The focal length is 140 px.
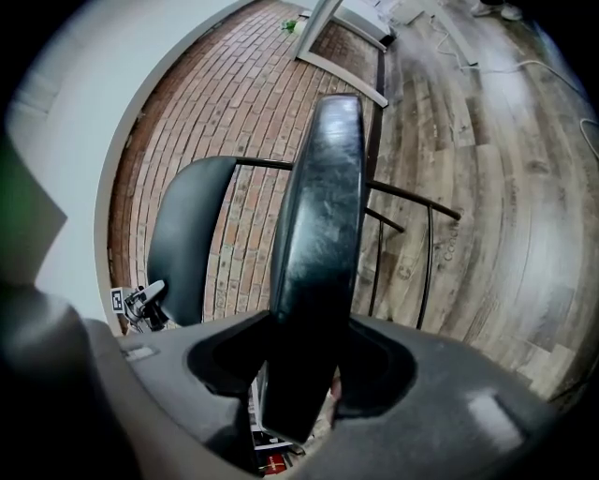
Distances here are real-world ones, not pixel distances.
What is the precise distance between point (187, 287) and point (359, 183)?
385mm

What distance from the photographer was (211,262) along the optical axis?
2.043 feet

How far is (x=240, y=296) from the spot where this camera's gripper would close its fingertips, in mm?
708

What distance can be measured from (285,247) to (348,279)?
0.045 meters

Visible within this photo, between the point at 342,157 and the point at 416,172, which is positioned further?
the point at 416,172

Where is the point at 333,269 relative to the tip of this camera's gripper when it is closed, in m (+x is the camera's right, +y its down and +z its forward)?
(0.028, -0.036, -0.020)

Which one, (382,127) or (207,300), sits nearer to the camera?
(207,300)

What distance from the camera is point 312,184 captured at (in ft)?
0.307

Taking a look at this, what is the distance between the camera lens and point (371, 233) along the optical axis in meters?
0.772

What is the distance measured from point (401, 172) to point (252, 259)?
91.1 centimetres

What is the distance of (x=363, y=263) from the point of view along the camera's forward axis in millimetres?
779

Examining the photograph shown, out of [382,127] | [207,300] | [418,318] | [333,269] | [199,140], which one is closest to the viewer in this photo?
[333,269]

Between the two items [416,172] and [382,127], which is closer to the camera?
[416,172]

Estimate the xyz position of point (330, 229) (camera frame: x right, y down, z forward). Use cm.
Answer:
(2.0, -0.8, 9.0)

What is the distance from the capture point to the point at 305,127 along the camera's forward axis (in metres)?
0.641

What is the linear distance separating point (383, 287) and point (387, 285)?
2.8 centimetres

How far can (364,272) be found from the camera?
2.493 ft

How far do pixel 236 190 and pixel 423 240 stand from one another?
2.788 ft

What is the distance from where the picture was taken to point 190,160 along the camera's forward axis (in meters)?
0.510

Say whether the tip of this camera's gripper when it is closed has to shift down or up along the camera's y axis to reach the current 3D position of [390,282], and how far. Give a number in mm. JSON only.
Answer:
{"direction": "down", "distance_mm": 138}

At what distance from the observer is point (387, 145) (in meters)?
0.729

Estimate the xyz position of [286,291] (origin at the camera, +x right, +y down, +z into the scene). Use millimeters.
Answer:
(-8, 31, 86)

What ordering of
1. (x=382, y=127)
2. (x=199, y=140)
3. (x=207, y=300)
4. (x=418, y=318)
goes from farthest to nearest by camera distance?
1. (x=382, y=127)
2. (x=207, y=300)
3. (x=199, y=140)
4. (x=418, y=318)

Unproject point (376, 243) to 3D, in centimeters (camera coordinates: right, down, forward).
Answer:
(41.7, 0.7, 72.2)

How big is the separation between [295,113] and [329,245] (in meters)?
0.863

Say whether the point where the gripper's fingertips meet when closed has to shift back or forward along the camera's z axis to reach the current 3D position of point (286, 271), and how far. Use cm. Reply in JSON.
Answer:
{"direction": "back", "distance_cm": 1.9}

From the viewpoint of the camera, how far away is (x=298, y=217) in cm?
9.2
